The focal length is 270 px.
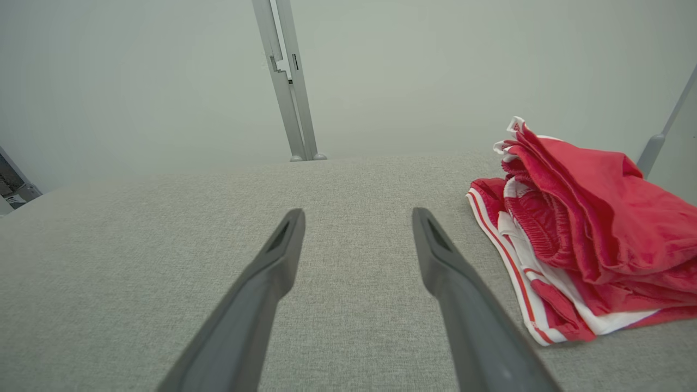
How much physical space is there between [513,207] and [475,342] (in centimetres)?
21.5

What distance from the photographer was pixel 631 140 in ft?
2.282

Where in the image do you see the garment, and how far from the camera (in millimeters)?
(588, 239), 177 millimeters

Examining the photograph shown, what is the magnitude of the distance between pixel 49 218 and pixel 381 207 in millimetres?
519

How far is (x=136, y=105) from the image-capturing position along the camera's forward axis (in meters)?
0.732

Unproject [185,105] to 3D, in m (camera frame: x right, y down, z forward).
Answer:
(-0.435, -0.241, 0.726)

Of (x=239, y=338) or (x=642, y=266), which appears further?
(x=642, y=266)

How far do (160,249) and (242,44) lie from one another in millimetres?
536

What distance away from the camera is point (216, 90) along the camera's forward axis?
0.697 metres

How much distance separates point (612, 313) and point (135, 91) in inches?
39.04

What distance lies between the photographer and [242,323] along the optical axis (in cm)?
6.2

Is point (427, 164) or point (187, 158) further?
point (187, 158)

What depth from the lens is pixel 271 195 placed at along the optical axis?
368 mm

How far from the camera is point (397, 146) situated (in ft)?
2.471

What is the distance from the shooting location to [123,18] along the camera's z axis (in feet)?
2.007

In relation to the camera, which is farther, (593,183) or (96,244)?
(96,244)

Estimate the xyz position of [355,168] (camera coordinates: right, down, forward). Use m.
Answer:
(0.016, -0.040, 0.422)

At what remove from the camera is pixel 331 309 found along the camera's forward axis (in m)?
0.220
